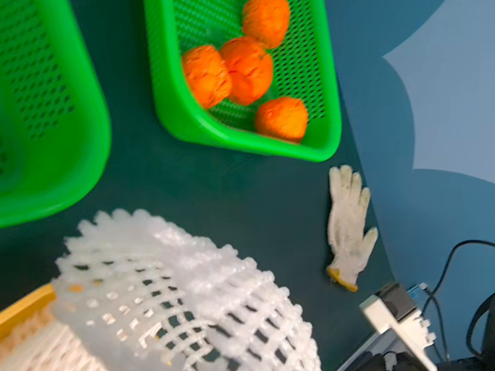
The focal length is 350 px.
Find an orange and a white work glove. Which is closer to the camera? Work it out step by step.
Orange: at (266, 9), depth ≈ 46.7 cm
White work glove: at (353, 246), depth ≈ 60.4 cm
Compare the depths: 46.7 < 60.4
Closer: orange
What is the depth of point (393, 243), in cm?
74.4
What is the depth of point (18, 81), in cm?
27.3
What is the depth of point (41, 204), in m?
0.22
